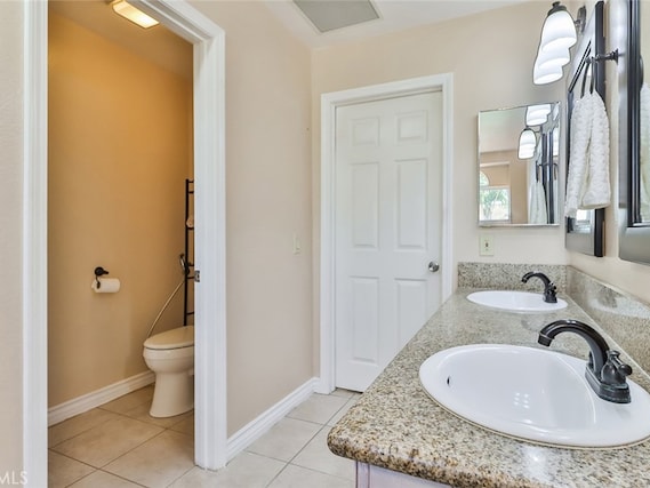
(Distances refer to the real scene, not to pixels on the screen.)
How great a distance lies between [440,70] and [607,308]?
1.69m

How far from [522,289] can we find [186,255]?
239 cm

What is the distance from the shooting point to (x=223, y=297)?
5.75 feet

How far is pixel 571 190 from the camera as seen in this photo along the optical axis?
119 cm

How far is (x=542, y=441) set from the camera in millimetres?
510

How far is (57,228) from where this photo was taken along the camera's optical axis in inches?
86.9

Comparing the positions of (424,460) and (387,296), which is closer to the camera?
(424,460)

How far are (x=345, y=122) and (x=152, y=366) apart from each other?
199cm

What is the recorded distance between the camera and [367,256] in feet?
8.18

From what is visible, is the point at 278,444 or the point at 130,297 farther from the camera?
the point at 130,297

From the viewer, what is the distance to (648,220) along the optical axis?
808 millimetres

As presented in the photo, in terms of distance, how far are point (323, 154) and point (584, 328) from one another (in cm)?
208

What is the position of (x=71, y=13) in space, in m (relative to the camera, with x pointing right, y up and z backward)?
(-1.47, 1.34, -2.14)

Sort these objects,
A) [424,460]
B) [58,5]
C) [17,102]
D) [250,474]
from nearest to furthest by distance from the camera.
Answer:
[424,460] < [17,102] < [250,474] < [58,5]

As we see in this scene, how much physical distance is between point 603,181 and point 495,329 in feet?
1.74

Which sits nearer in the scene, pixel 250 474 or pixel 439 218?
pixel 250 474

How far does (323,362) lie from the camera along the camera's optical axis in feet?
8.41

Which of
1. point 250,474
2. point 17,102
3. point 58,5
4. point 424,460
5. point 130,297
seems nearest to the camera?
point 424,460

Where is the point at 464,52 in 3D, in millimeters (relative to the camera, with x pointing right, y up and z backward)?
(820, 1128, -2145)

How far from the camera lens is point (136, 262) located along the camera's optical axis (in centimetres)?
268

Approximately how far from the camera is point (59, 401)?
2213 millimetres

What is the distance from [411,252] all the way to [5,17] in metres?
2.08

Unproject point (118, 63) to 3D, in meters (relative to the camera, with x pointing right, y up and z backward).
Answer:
(-1.43, 1.25, -2.55)
